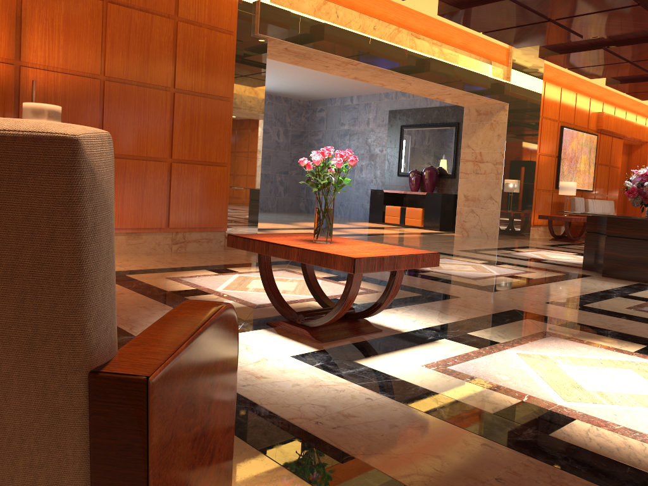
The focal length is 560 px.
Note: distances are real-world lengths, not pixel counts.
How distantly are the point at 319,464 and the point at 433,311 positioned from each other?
2551 mm

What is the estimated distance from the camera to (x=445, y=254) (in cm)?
806

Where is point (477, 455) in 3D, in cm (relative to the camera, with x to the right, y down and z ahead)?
(52, 80, 192)

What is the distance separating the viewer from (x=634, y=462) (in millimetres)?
1929

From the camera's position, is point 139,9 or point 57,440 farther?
point 139,9

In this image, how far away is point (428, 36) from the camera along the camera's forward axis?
9.43 meters

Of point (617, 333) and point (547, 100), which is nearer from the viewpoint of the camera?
point (617, 333)

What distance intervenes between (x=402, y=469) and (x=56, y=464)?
1173mm

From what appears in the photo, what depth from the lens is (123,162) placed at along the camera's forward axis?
239 inches

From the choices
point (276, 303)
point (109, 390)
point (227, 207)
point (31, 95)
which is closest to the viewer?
point (109, 390)

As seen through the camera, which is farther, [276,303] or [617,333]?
[617,333]

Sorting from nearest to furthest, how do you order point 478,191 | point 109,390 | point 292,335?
point 109,390 → point 292,335 → point 478,191

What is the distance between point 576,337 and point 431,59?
22.1 feet

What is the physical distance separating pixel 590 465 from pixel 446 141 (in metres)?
12.1

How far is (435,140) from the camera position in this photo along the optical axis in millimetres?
13758

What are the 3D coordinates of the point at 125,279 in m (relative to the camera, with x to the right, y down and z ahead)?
(-1.67, 0.50, 4.73)

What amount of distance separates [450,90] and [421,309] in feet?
22.2

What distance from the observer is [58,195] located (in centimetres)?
84

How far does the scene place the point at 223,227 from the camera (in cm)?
701

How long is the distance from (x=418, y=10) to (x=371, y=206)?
5.94 meters

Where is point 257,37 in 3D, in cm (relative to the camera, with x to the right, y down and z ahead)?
(-85, -233, 714)

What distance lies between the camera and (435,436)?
2046 millimetres

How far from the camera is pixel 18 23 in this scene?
5.29 meters
